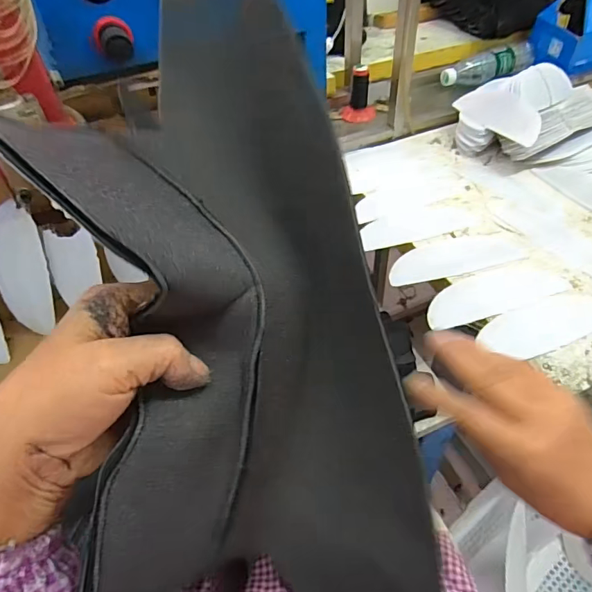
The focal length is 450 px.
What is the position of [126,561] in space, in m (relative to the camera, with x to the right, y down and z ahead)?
(-0.079, 0.123, 0.207)

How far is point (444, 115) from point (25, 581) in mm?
882

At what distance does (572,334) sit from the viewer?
1.733 feet

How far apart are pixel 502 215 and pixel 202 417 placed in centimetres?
61.3

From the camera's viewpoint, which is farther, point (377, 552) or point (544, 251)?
point (544, 251)

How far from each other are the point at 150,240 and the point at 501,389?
0.244 meters

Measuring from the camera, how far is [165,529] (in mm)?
219

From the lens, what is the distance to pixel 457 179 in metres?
0.747

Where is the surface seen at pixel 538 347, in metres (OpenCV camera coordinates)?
(0.280, 0.059, 0.515)

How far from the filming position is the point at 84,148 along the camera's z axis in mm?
209

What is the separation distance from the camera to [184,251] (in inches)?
7.94

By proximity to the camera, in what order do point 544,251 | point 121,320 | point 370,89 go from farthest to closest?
point 370,89
point 544,251
point 121,320

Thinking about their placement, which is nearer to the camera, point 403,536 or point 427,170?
point 403,536

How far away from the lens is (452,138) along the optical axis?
0.839 meters

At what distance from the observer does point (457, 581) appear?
0.489 metres

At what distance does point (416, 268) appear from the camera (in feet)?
1.996

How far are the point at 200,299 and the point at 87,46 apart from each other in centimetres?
39.2

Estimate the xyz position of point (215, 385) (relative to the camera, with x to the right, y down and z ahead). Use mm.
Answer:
(-42, 47, 234)

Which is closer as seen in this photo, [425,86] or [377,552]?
[377,552]

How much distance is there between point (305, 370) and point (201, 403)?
88 mm

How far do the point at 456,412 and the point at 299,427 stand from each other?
108 millimetres

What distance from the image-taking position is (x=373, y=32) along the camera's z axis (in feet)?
3.845

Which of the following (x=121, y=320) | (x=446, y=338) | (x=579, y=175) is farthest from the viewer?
(x=579, y=175)
